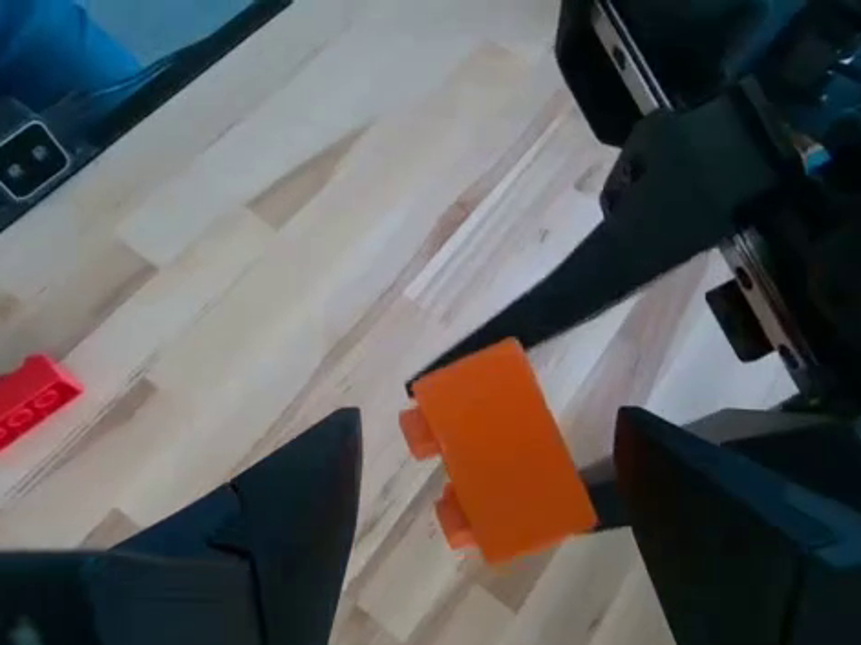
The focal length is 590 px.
Side offset from my fingertips to the red block located at x=2, y=412 (inches)? Roughly is fine. Answer in JSON. Positive means right. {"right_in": -10}
If the end effector travels 9.9 inches straight along where it's pointed, does it stop short of the red block located at x=2, y=412? Answer in JSON. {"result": false}
